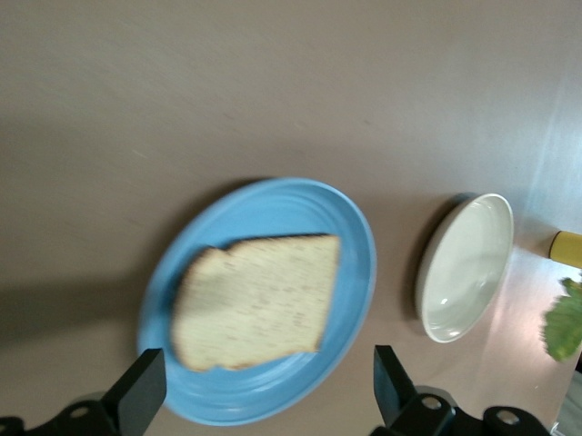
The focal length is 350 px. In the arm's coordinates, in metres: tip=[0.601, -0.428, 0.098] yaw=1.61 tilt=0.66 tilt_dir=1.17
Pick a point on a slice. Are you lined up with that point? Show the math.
Slice: pixel (253, 300)
Spot straight below the gripper: (199, 279)
Offset right in the image ≈ 0.039 m
Offset up in the image ≈ -0.033 m
Image right, in the arm's axes = (cos(yaw), sin(yaw)) = (cos(1.61), sin(1.61)) = (-0.039, 0.999)
Image up, in the arm's axes = (-sin(yaw), cos(yaw)) = (-0.999, -0.039)
Move = offset right × image right + offset up × image up = 0.039 × (-0.039, 0.999) + (-0.033) × (-0.999, -0.039) = (0.031, 0.040) m
New position = tip + move = (0.601, -0.428) + (0.031, 0.040) = (0.632, -0.388) m
Length of the move = √(0.031² + 0.040²) = 0.051 m
Lined up (within 0.02 m)? 0.051 ≥ 0.02, so no
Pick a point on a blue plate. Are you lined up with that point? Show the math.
Blue plate: pixel (275, 206)
Spot straight below the gripper: (199, 279)
Offset right in the image ≈ 0.067 m
Offset up in the image ≈ 0.034 m
Image right, in the arm's axes = (cos(yaw), sin(yaw)) = (cos(1.61), sin(1.61)) = (-0.039, 0.999)
Image up, in the arm's axes = (-sin(yaw), cos(yaw)) = (-0.999, -0.039)
Move = offset right × image right + offset up × image up = 0.067 × (-0.039, 0.999) + 0.034 × (-0.999, -0.039) = (-0.037, 0.066) m
New position = tip + move = (0.601, -0.428) + (-0.037, 0.066) = (0.564, -0.362) m
Length of the move = √((-0.037)² + 0.066²) = 0.076 m
Lined up (within 0.02 m)? 0.076 ≥ 0.02, so no
